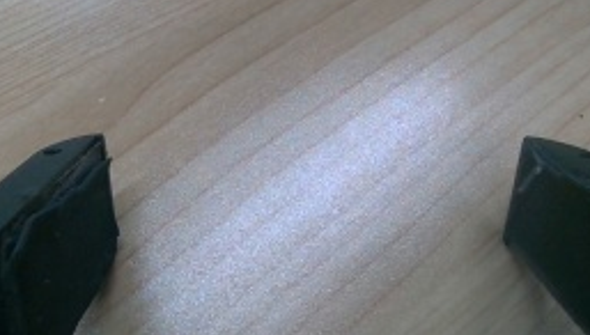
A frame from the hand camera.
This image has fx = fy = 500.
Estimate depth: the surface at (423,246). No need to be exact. ~105 millimetres
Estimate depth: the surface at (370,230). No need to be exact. ~106 millimetres
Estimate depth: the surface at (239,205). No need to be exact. ~107 millimetres
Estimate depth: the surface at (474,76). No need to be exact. ~124 millimetres
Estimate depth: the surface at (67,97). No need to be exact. ~116 millimetres
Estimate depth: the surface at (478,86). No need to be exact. ~123 millimetres
